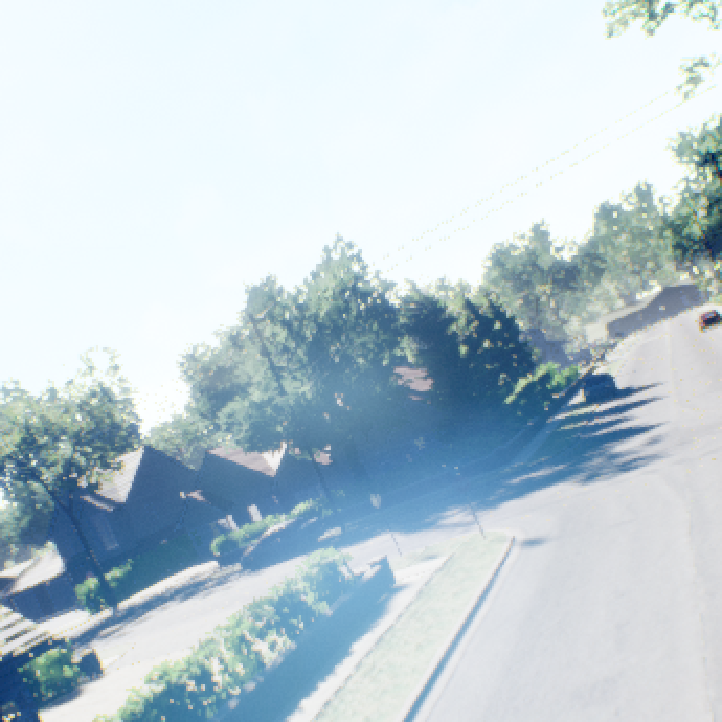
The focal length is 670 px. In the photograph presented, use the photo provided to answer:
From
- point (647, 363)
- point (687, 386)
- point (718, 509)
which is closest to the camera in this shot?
point (718, 509)

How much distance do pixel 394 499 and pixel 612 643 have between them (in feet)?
84.8

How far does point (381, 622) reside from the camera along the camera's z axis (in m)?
15.2

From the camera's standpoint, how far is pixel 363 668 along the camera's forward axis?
12.6 m

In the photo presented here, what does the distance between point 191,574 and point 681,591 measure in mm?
39570

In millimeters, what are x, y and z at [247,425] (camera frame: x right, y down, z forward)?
(-6198, 3760, 36184)

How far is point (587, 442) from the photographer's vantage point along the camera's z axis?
2972 cm

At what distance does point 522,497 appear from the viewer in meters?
23.7

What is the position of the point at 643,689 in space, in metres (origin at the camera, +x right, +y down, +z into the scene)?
(3.63, 4.25, 8.16)

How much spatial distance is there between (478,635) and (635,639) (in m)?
3.45

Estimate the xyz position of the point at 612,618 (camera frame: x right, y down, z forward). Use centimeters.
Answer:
(415, 430, 1066)

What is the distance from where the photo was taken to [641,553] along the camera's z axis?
13.2 meters

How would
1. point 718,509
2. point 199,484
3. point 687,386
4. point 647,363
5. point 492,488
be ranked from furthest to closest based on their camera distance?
1. point 647,363
2. point 199,484
3. point 687,386
4. point 492,488
5. point 718,509

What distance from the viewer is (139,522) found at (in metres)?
56.8

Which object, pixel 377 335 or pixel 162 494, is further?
pixel 162 494

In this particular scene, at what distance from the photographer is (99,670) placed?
2332 cm

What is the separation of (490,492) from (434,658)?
52.8ft

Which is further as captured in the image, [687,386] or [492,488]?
[687,386]

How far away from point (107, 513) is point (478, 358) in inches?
1392

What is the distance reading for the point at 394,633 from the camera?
14.1 m

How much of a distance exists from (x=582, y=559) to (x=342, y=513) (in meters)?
23.6

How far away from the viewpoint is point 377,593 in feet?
57.2
